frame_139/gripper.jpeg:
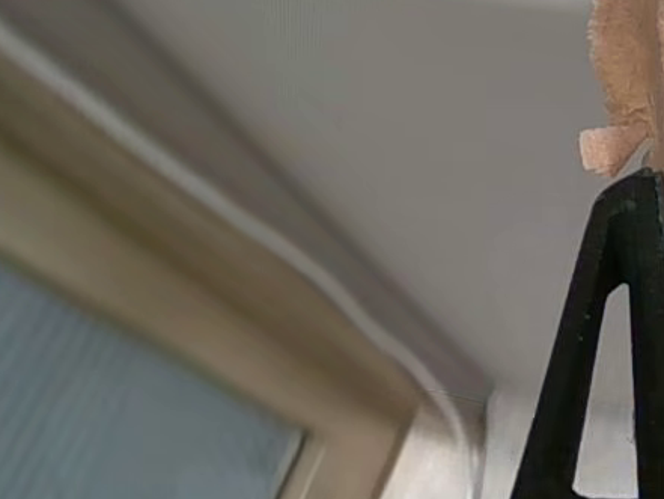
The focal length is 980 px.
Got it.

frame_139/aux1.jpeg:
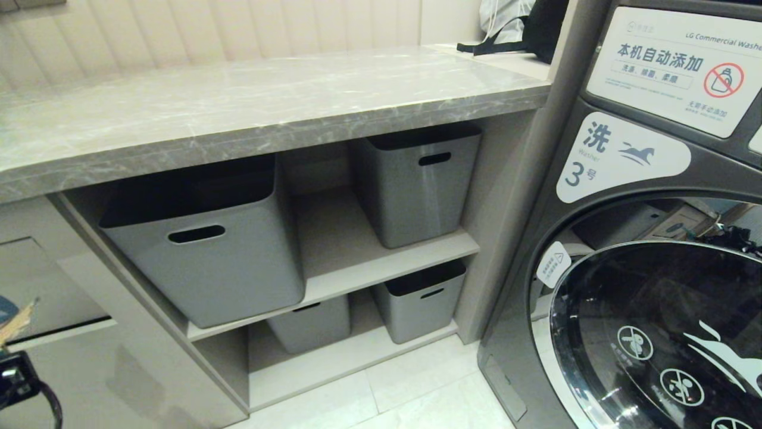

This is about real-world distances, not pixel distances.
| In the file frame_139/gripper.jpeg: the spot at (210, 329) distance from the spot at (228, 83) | 22 cm. |
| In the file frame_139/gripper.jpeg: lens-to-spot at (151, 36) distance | 43 cm. |
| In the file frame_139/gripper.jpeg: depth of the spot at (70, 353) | 57 cm. |
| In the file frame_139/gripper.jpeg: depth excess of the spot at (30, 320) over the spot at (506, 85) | 21 cm. |
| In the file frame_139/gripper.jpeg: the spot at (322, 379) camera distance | 73 cm. |
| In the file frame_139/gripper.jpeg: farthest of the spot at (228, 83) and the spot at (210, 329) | The spot at (210, 329). |
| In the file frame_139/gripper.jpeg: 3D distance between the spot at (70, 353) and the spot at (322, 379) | 21 cm. |
